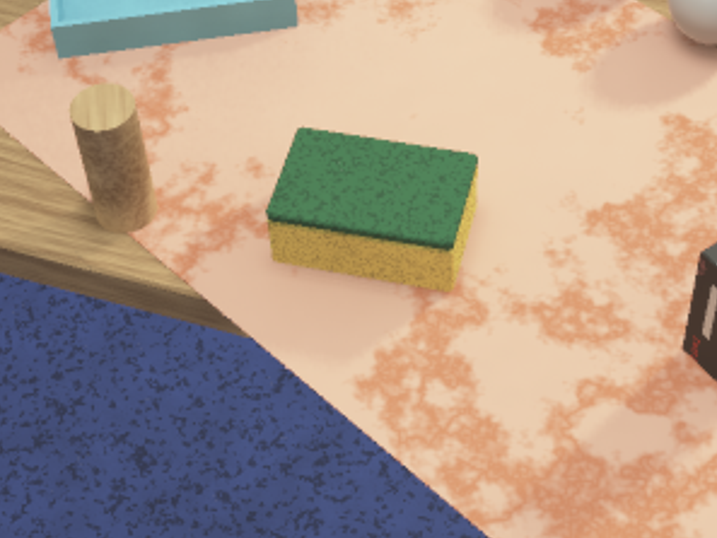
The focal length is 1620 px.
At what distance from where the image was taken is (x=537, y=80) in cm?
94.2

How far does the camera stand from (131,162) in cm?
84.7

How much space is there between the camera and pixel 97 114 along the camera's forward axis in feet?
2.718

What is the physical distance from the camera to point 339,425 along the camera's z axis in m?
1.803

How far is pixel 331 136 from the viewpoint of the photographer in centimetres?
86.6

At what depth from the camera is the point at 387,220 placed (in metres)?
0.828
